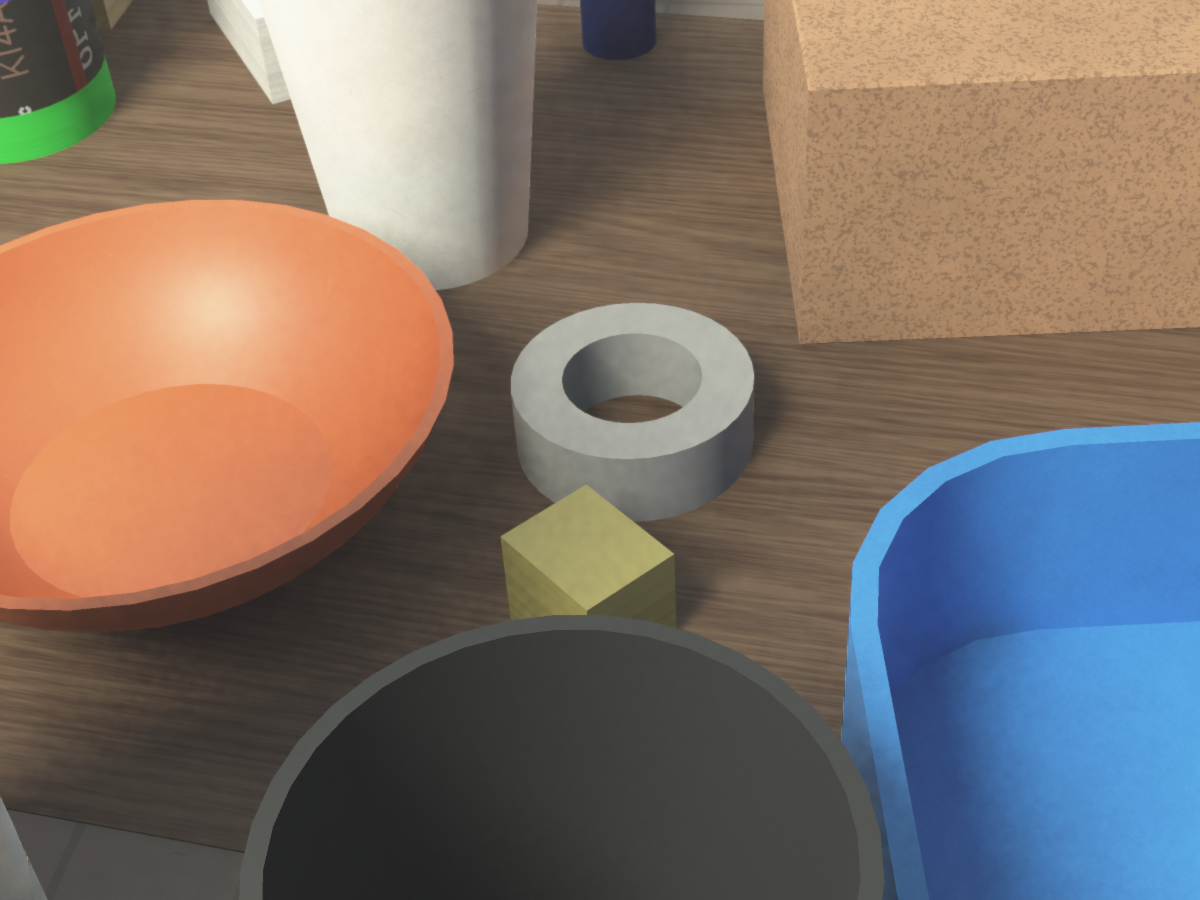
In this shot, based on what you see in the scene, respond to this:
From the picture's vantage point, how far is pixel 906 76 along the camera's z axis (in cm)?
38.3

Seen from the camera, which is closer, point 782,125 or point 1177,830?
point 1177,830

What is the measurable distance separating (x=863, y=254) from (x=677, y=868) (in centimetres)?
18.4

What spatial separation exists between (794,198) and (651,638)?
20.1 cm

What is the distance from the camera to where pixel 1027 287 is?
1.372 ft

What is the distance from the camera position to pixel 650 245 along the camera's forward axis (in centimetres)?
46.5

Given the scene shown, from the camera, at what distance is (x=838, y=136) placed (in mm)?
390

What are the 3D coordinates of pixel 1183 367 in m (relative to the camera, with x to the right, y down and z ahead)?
(0.141, -0.020, 0.417)

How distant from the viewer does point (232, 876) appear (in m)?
0.323

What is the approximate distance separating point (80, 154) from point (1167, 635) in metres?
0.339

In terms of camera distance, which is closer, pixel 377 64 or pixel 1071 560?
pixel 1071 560

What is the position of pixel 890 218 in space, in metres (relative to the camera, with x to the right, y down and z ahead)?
(0.068, -0.054, 0.405)

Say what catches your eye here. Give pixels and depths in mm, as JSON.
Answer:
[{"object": "block", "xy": [587, 564], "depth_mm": 344}]

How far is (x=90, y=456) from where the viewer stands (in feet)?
1.334

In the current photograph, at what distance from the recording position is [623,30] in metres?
0.533

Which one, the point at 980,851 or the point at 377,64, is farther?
the point at 377,64

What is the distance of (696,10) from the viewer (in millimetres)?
562

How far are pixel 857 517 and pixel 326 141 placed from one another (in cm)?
16.0
